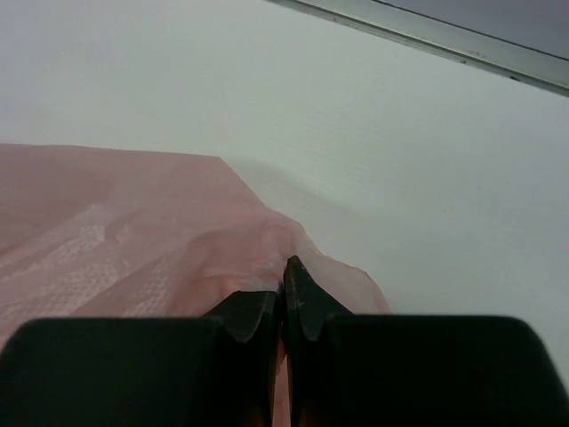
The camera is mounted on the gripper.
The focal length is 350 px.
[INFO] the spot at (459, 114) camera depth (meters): 0.206
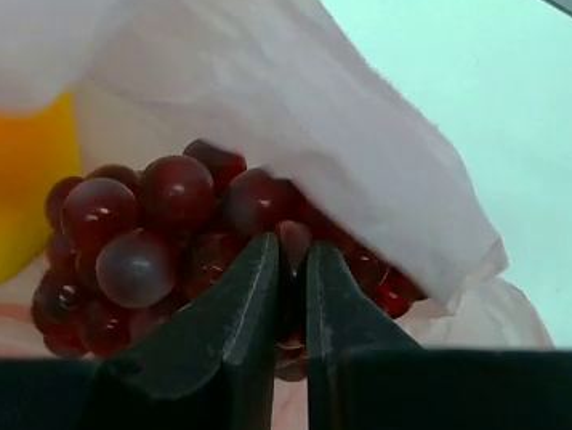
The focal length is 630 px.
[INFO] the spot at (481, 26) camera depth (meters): 0.428
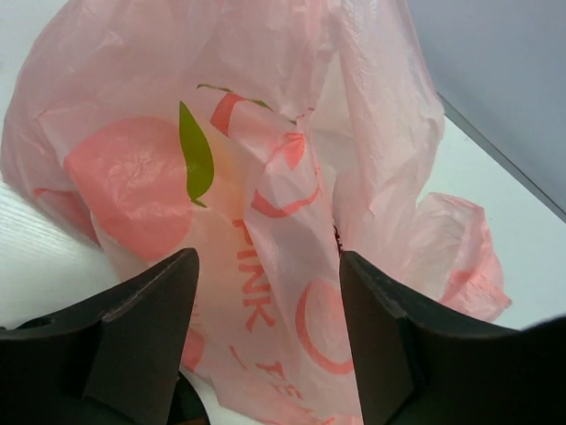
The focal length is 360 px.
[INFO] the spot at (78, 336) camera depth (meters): 0.064
